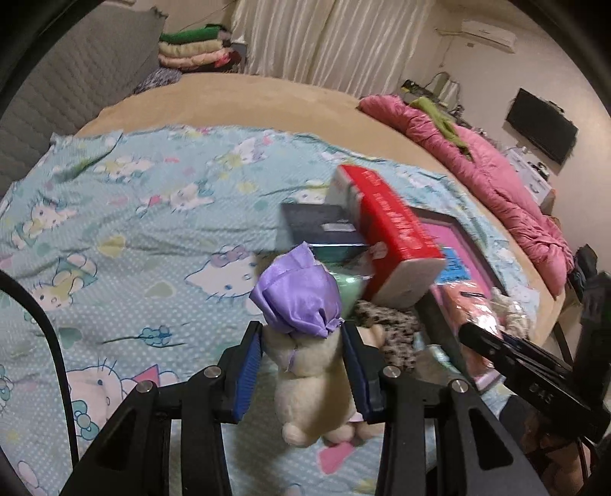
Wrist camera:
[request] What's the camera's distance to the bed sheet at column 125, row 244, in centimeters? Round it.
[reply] 21 cm
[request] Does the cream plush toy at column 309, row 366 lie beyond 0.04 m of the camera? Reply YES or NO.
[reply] YES
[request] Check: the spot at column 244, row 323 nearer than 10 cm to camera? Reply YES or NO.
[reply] NO
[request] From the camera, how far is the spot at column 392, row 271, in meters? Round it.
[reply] 0.20 m
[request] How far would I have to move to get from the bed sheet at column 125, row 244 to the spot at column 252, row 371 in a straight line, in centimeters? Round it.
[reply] 23 cm
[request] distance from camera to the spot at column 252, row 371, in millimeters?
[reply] 91 mm
